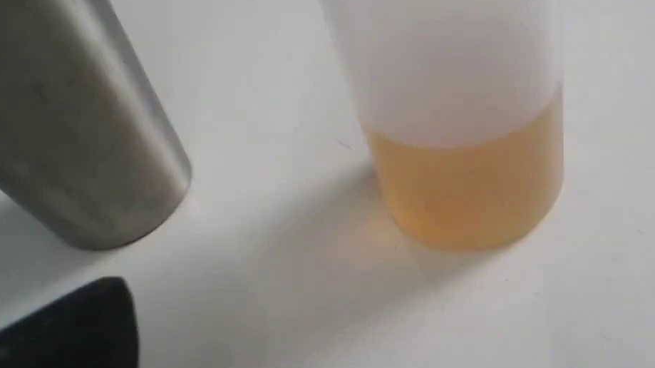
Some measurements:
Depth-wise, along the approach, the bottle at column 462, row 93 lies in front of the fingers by 5.7 cm.
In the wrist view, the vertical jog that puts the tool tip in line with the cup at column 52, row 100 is 2.4 cm up.
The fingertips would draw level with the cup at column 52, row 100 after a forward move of 8.6 cm.
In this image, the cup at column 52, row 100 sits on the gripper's left.
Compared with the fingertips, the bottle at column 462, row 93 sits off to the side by 1.4 cm to the right.
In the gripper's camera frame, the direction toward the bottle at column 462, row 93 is up.
